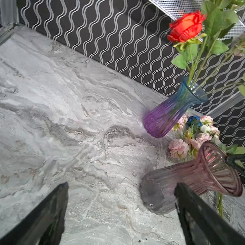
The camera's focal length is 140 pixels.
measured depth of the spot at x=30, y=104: 37 cm
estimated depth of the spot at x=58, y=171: 32 cm
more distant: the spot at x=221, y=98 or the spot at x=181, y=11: the spot at x=221, y=98
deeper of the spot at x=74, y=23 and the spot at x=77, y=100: the spot at x=74, y=23
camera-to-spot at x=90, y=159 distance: 37 cm
